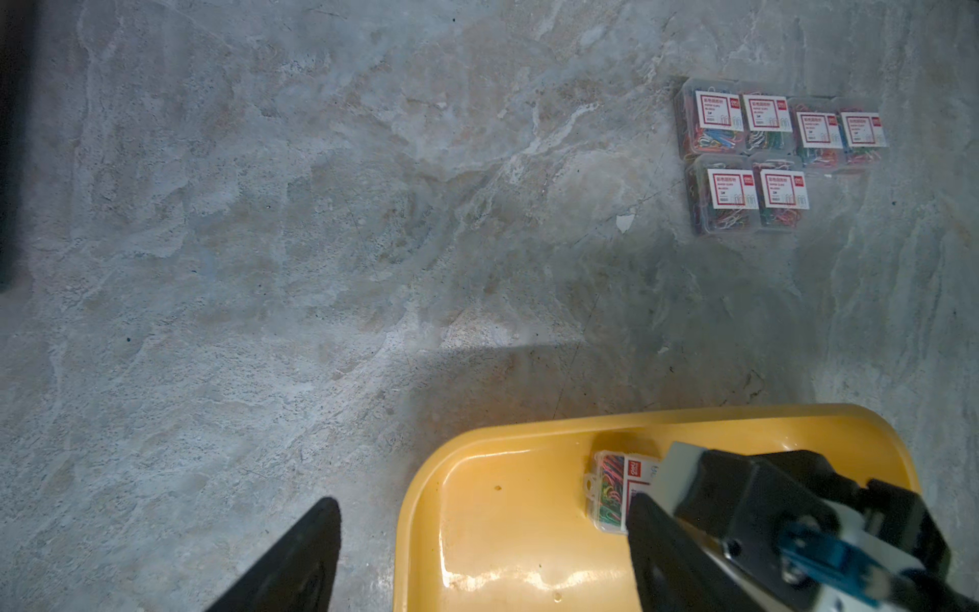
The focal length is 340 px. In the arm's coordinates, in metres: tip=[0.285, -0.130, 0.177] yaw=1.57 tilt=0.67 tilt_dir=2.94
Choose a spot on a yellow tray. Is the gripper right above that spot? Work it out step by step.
Yellow tray: at (501, 544)
Where the gripper would land: (456, 445)
Offset right in the image ≈ 0.037 m
Offset up in the image ≈ -0.074 m
Image right, in the arm's axes = (cos(yaw), sin(yaw)) = (cos(1.57), sin(1.57)) = (0.001, 1.000)
Image up, in the arm's axes = (-sin(yaw), cos(yaw)) = (-1.000, 0.001)
Move = offset right × image right + offset up × image up = 0.037 × (0.001, 1.000) + (-0.074) × (-1.000, 0.001) = (0.074, 0.037) m
New position = tip + move = (0.285, -0.130) + (0.074, 0.037) = (0.359, -0.093) m
Distance to move = √(0.074² + 0.037²) = 0.083 m
Lined up (within 0.02 m)? 0.083 ≥ 0.02, so no
